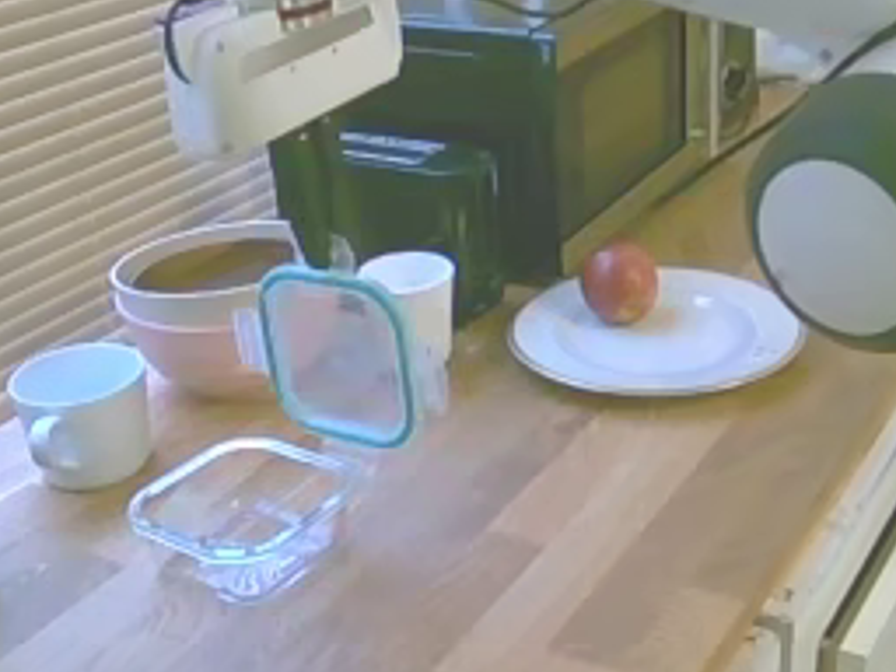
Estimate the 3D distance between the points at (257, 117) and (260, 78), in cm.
2.2
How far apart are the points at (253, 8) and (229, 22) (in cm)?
2.5
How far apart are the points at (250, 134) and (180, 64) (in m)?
0.059
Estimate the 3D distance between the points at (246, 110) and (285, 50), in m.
0.052
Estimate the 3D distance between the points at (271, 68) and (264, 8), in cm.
3.4
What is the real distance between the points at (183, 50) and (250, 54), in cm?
4.4
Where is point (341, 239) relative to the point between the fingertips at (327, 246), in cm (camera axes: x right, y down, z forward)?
1.0, -0.4, -0.6
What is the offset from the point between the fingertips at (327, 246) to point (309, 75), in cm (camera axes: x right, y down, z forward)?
-0.4, -9.9, -6.6
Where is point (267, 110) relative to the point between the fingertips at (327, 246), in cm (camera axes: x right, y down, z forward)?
-2.5, -7.2, -9.5
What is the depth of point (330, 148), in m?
0.881
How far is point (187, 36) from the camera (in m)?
0.770
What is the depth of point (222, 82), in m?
0.778
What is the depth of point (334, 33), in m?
0.863
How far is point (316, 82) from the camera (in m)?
0.850
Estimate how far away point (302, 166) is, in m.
0.863
